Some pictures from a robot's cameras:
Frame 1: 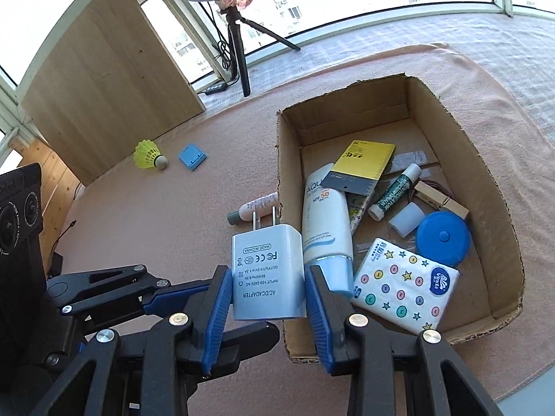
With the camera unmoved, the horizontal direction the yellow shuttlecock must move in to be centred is right.
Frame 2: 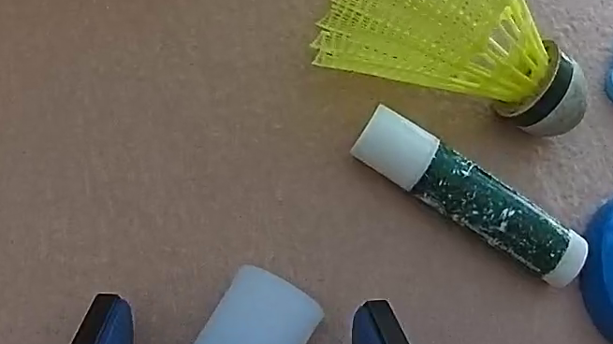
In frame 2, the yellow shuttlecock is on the right.
